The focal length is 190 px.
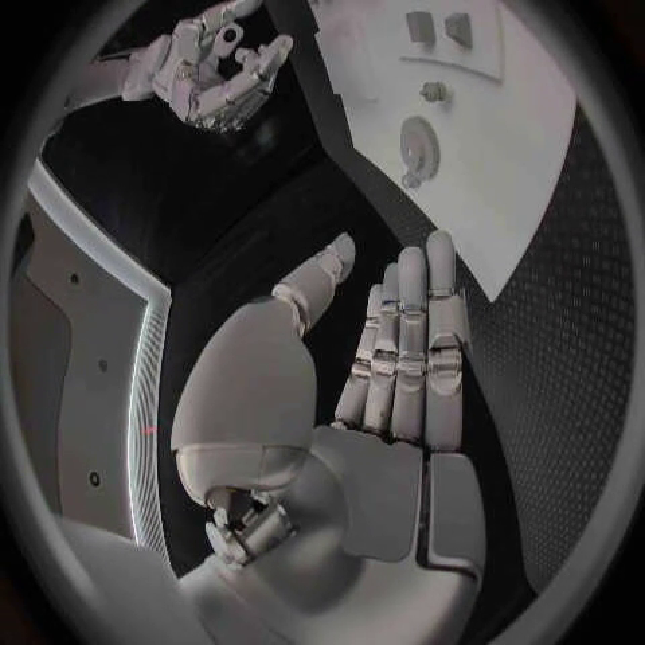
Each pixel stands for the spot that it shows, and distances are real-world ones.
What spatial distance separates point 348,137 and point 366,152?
0.082m

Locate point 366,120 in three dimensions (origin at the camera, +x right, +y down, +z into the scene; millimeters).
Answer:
(65, -263, 225)

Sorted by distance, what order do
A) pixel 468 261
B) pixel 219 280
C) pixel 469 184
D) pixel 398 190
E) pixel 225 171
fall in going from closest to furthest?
pixel 469 184, pixel 468 261, pixel 398 190, pixel 225 171, pixel 219 280

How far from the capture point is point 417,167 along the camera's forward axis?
156mm

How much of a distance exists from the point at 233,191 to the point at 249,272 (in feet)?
1.297

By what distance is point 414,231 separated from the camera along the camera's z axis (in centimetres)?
27.3

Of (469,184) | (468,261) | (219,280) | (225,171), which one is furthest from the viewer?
(219,280)

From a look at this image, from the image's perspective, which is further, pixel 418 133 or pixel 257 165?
pixel 257 165

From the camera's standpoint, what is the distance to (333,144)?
45.8cm

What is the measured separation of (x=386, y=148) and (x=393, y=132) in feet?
0.130

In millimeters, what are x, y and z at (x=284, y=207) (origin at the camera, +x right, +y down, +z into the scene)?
(-248, -557, 1009)

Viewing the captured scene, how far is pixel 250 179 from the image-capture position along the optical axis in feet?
2.816

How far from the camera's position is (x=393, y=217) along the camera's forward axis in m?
0.332

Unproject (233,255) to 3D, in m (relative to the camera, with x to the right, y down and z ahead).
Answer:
(-0.577, -0.339, 1.042)

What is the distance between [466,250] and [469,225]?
27 mm

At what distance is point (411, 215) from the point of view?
0.255 m

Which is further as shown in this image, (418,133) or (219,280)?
(219,280)

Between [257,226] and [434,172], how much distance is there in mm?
1090

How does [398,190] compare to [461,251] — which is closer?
[461,251]

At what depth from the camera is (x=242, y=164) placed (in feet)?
2.542

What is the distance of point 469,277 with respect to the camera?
0.179m

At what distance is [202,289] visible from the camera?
1.055m

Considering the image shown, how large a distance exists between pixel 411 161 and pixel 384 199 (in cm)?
18.5
